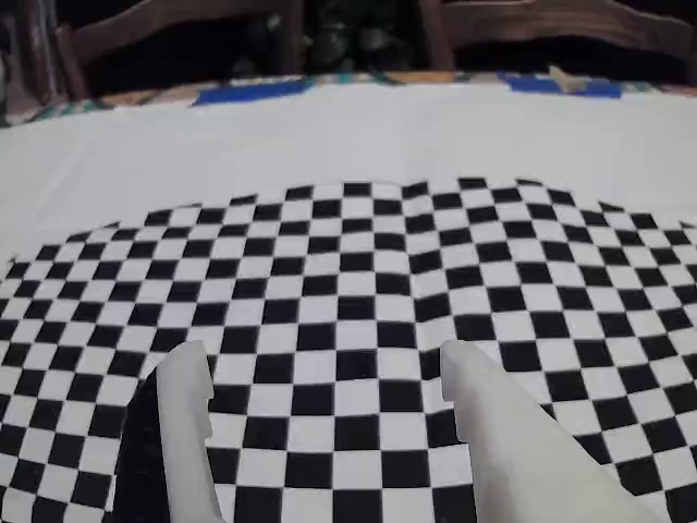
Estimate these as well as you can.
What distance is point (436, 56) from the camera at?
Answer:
Approx. 69.3 centimetres.
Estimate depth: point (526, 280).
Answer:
Approx. 33.4 centimetres.
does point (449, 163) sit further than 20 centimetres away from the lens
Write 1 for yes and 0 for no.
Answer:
1
